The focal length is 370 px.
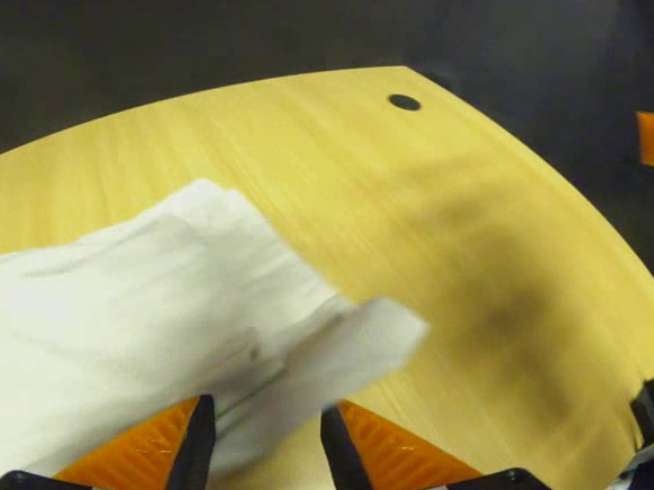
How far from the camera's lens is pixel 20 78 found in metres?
0.26

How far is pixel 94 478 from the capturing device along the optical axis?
6.3 centimetres

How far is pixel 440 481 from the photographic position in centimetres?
7.7

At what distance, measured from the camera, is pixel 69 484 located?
0.05 meters

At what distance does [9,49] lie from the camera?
218 millimetres

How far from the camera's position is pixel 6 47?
214mm
